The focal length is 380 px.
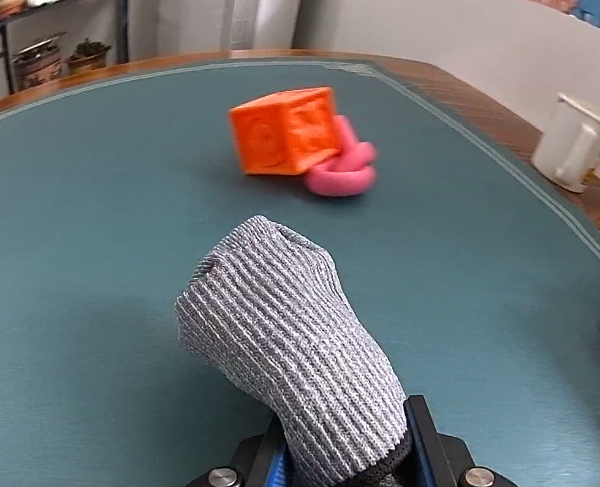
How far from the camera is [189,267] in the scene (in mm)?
205

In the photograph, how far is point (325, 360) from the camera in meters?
0.09

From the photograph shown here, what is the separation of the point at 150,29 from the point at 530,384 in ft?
5.59

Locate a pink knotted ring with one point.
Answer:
[342, 174]

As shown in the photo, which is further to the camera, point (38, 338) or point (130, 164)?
point (130, 164)

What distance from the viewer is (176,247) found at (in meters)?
0.22

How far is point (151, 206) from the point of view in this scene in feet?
0.81

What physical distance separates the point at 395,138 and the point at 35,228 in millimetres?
333

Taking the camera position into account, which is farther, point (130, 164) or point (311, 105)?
point (130, 164)

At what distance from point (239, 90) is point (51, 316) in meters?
0.35

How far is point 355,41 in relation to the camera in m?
1.08

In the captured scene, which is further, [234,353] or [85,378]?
[85,378]

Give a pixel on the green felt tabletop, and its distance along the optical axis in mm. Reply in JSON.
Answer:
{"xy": [39, 305], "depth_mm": 174}

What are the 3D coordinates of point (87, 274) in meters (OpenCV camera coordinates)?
(-0.125, 0.013, 0.195)

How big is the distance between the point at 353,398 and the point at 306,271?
38 mm

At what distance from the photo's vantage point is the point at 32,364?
5.81 inches

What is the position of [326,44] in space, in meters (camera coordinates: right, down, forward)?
(0.075, -0.744, 1.260)

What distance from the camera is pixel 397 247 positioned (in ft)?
0.77

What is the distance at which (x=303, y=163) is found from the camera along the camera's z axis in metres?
0.26

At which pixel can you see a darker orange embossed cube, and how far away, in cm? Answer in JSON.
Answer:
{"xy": [284, 138], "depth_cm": 24.4}

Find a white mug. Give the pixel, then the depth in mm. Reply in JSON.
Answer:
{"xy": [573, 152], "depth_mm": 331}
